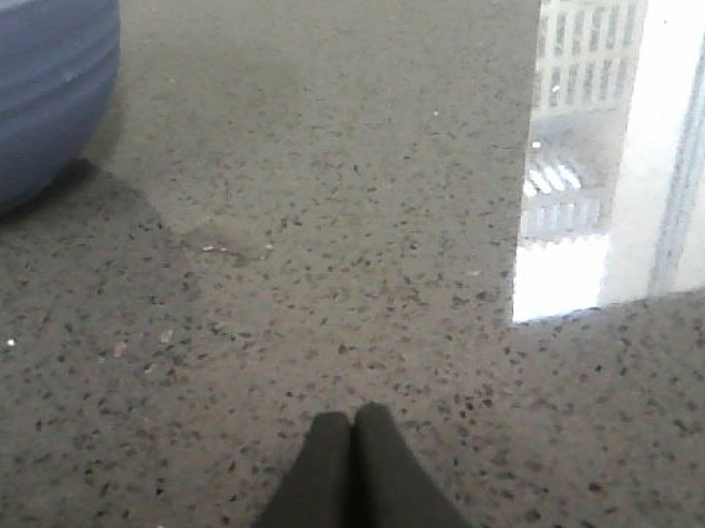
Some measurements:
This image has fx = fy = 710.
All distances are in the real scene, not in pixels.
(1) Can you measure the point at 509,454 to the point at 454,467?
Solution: ~0.013 meters
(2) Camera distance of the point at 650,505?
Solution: ~0.142 meters
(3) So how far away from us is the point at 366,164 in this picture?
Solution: ~0.261 meters
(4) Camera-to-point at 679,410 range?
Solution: ~0.160 meters
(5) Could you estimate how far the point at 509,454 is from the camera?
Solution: ~0.154 meters
